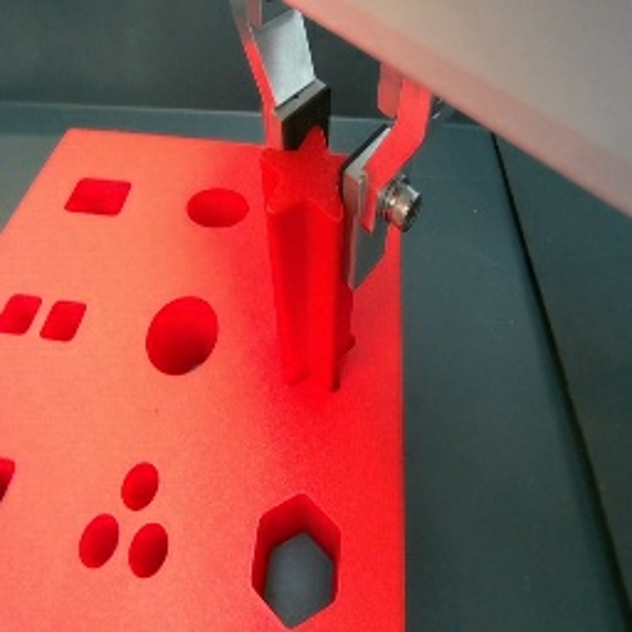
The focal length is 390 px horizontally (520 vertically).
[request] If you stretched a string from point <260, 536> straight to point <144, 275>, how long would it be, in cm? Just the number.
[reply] 12.0
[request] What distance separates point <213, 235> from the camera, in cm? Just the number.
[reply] 22.1
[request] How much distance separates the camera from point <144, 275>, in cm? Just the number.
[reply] 20.8
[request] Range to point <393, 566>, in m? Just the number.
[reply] 0.146
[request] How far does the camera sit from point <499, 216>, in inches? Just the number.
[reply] 11.9
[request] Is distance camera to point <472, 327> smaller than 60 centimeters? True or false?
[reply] True
